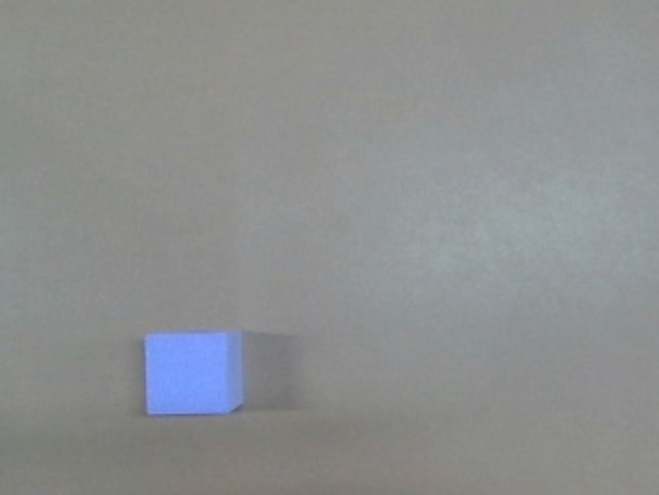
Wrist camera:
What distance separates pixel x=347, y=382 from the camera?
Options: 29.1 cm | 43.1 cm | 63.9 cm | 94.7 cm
63.9 cm

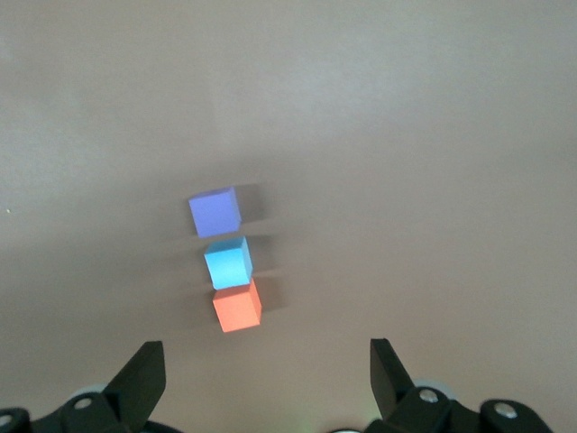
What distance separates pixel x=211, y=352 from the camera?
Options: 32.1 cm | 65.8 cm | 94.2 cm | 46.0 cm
65.8 cm

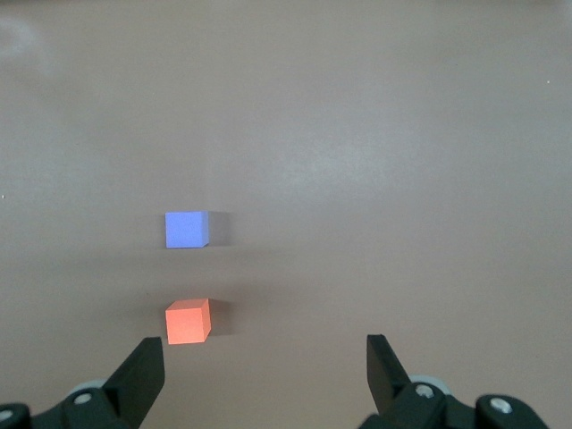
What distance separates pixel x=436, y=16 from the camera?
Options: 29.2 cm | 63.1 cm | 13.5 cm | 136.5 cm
63.1 cm

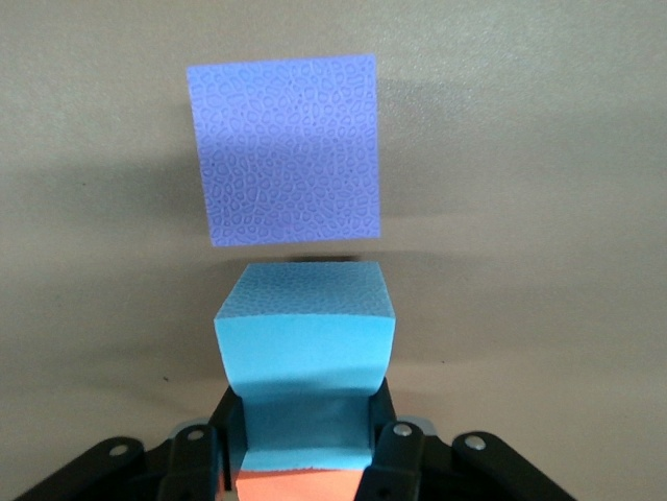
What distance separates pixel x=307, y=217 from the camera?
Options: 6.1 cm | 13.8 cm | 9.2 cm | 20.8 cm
13.8 cm

